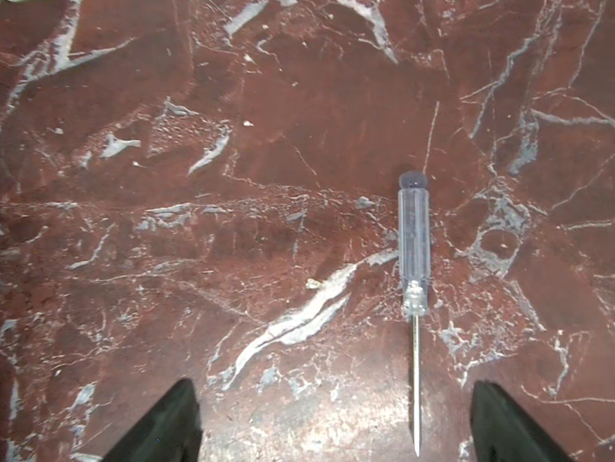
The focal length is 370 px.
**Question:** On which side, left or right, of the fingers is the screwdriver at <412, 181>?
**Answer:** Right.

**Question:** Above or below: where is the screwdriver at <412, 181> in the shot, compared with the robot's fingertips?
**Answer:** Above.

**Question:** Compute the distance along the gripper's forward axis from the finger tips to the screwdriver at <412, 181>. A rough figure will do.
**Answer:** Approx. 0.13 m.

